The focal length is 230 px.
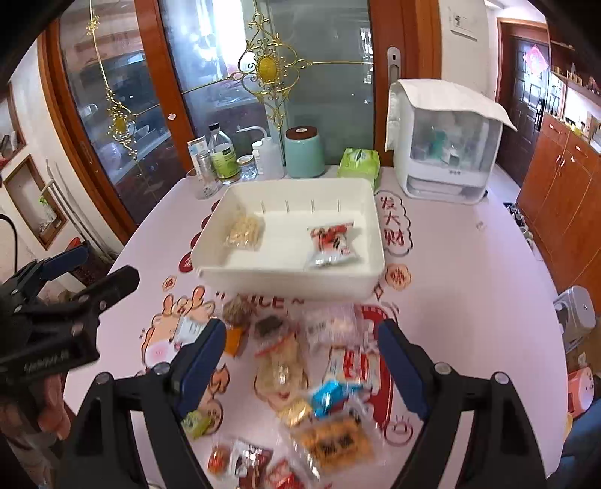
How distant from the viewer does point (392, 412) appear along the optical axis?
249 millimetres

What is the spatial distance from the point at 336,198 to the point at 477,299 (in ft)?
1.202

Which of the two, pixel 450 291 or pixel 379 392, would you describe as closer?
pixel 379 392

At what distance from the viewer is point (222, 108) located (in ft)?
1.931

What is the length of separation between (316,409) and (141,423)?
31.7 centimetres

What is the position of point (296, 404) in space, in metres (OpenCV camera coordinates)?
(-0.007, 0.193, 0.261)

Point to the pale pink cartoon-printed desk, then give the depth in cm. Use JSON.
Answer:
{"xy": [470, 300], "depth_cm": 33.5}

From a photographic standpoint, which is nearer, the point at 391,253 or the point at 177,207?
the point at 391,253

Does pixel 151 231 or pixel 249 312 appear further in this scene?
pixel 151 231

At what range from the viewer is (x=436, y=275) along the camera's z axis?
1.251 feet

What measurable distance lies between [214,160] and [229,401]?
62.9cm

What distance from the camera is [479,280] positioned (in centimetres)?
35.6

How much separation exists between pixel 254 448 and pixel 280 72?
0.828 meters

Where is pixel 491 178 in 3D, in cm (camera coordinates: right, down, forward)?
(68.4, -28.7, 57.7)

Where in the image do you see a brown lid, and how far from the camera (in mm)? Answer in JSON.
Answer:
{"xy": [302, 132], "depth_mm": 554}

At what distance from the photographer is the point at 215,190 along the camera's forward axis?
0.661m

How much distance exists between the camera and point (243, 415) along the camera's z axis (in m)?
0.270

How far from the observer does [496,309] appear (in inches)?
12.24

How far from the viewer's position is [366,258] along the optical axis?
422 mm
